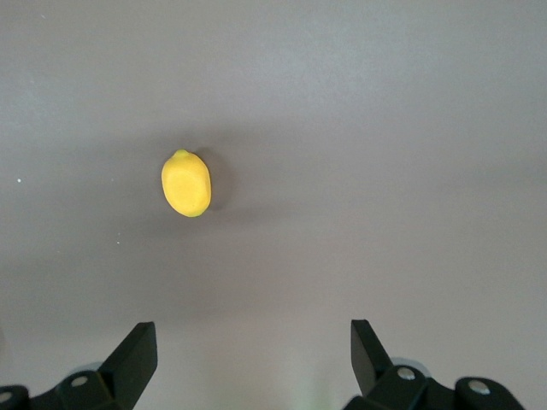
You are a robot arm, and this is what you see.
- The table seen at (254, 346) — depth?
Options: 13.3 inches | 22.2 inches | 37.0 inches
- 22.2 inches
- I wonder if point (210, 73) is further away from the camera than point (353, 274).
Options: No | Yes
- No
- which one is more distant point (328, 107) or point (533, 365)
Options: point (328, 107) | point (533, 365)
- point (533, 365)
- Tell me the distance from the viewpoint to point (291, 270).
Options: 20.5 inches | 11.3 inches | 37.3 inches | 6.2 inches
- 20.5 inches
